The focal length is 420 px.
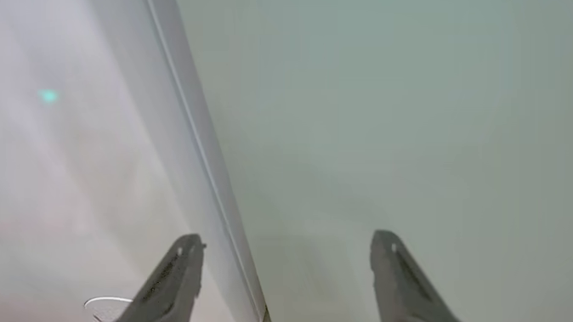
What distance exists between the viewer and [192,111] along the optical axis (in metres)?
0.245

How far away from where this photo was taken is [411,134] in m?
0.217

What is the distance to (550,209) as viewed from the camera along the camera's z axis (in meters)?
0.242

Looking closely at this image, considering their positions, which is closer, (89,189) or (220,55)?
(220,55)

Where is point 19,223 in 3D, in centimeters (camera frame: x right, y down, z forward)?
(-21.3, 5.1, 32.2)

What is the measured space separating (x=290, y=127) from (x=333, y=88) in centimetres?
3.4

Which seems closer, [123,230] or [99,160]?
[99,160]

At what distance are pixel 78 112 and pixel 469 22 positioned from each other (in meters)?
0.205

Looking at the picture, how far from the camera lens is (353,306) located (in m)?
0.347

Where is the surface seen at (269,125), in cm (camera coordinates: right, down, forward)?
(-0.9, -1.9, 22.5)

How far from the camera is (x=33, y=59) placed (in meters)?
0.211

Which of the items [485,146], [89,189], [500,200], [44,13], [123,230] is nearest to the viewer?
[44,13]

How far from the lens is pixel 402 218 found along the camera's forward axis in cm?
26.3

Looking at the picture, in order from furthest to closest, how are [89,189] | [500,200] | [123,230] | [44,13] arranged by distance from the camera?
[123,230] > [89,189] > [500,200] > [44,13]

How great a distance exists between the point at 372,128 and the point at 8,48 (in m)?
0.192

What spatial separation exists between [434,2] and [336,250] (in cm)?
18.1

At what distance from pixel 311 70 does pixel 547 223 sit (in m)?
0.176

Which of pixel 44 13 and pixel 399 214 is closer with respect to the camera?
pixel 44 13

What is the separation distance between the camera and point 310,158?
0.780 ft

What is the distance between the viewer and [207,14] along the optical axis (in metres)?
0.187

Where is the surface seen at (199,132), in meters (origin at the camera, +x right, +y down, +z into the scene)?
(-0.054, -0.017, 0.257)

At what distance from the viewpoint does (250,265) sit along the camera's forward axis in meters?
0.353

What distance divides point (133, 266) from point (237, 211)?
0.118 metres
